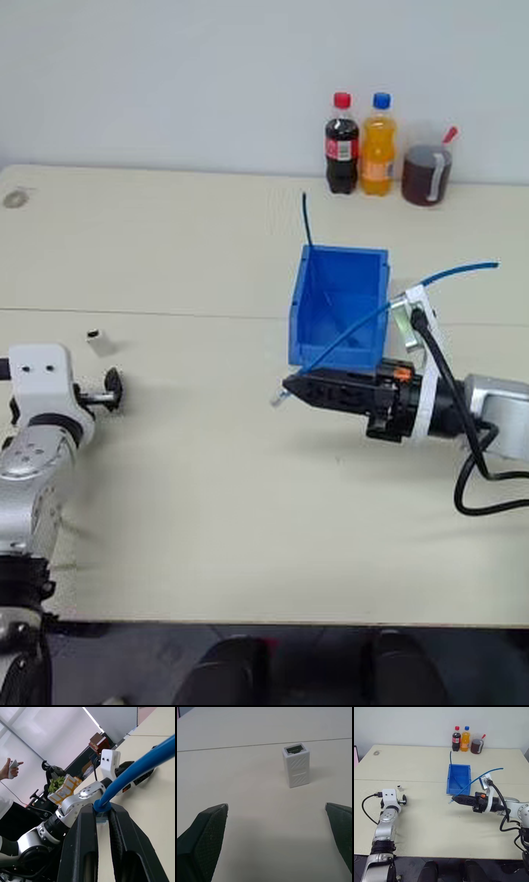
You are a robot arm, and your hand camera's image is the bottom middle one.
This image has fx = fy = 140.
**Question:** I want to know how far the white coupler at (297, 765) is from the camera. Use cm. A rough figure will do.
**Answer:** 13

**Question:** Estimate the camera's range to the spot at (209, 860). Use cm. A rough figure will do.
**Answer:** 7

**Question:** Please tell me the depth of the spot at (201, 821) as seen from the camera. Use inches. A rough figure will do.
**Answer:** 3

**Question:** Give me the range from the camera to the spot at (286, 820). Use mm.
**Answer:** 121

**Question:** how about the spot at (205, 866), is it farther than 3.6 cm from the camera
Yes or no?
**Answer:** yes

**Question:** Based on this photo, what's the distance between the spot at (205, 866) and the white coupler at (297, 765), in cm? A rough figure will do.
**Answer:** 11

